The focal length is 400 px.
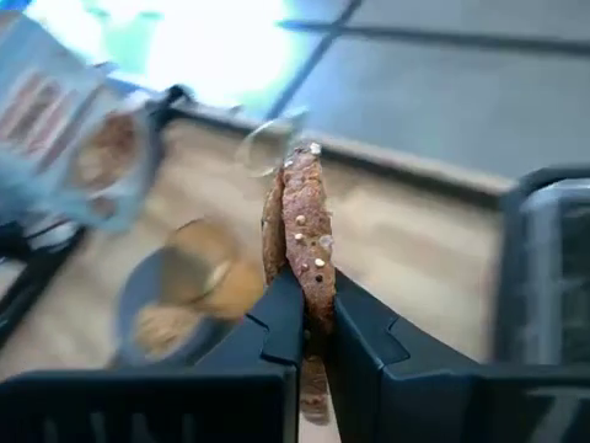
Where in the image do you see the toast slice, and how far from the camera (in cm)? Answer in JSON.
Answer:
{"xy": [306, 234], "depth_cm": 9.7}

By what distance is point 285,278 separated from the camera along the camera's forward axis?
98 mm

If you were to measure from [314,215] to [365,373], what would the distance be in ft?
0.14

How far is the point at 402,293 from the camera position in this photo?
1.471ft

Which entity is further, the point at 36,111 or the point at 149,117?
the point at 149,117

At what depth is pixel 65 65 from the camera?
0.58 meters

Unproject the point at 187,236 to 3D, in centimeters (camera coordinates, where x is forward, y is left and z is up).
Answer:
(41.3, 11.2, -1.6)

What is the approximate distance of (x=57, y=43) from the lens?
22.21 inches

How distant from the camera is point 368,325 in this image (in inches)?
2.91

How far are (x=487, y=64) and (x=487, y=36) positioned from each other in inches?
5.96

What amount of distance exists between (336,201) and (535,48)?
1.45 meters

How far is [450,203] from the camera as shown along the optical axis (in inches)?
18.61

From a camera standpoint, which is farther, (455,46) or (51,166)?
(455,46)

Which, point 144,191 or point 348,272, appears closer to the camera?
point 348,272

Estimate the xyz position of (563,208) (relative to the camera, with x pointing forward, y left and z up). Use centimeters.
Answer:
(25.1, -16.6, 0.8)

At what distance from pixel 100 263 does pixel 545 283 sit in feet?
2.13

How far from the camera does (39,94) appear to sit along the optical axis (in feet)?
1.82

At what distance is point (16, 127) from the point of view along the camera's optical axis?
0.53 metres
